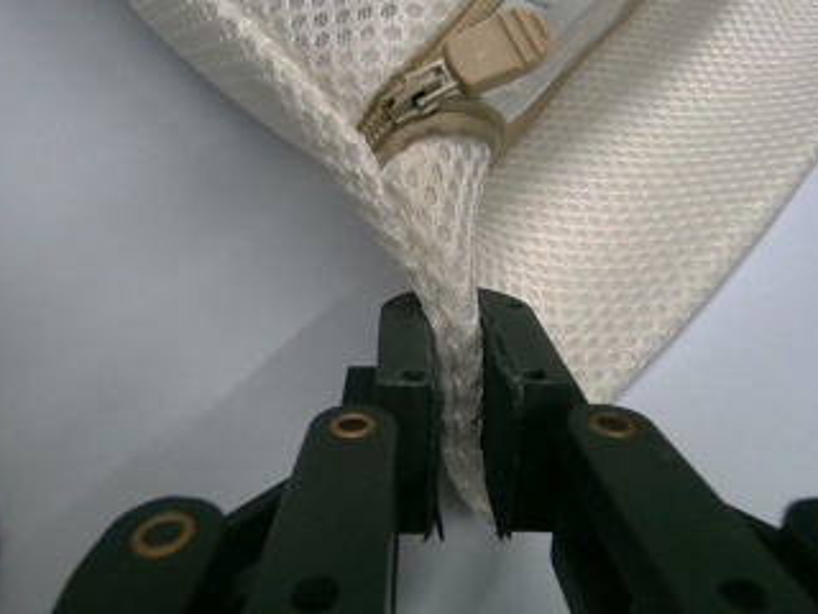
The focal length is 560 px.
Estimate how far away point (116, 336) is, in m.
0.11
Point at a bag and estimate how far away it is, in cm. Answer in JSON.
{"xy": [568, 144], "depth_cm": 14.7}
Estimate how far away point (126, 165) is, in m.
0.13
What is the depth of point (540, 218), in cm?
12.7
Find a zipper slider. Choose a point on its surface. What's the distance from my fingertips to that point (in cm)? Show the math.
Where the fingertips would meet: pixel (444, 339), depth ≈ 11.2 cm
Zipper slider: pixel (494, 52), depth ≈ 9.4 cm
Forward = object depth - fingertip depth = 9.4 - 11.2 = -1.8 cm
Right of the fingertips ≈ 0.7 cm
Down from the fingertips ≈ -5.0 cm
Straight-line distance = √(forward² + right² + down²) = √((-1.8)² + 0.7² + (-5.0)²) = 5.4 cm
